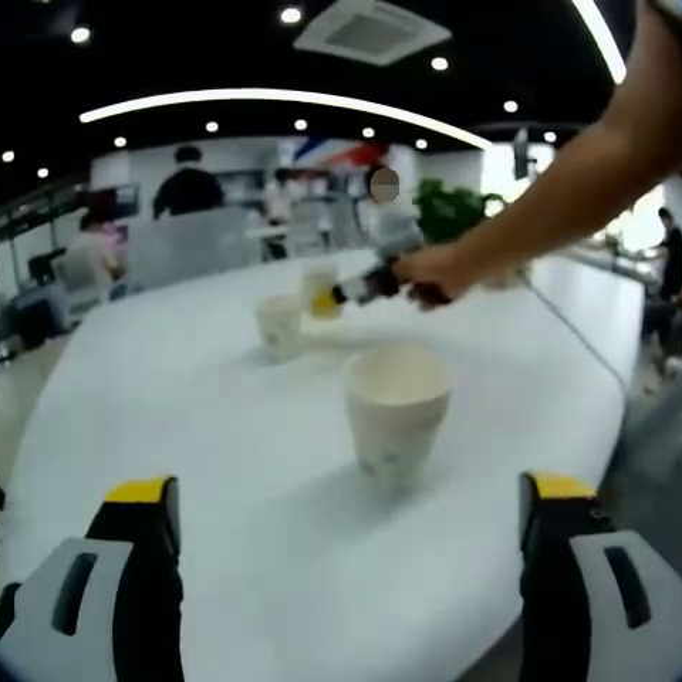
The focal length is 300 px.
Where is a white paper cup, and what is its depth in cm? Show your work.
Pixel: (399, 391)
Endpoints: (351, 422), (446, 405)
Size in the image = sqrt((446 - 351)^2 + (422 - 405)^2) = 97 px
True size ≈ 6.1 cm
Distance from the camera = focal length * true size / size in the image = 300 * 6.1 / 97 = 18.9 cm
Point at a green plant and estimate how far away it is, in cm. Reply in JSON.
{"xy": [449, 212], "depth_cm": 69.8}
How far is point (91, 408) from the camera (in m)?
0.320
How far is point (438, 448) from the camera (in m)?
0.269
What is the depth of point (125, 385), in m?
0.377
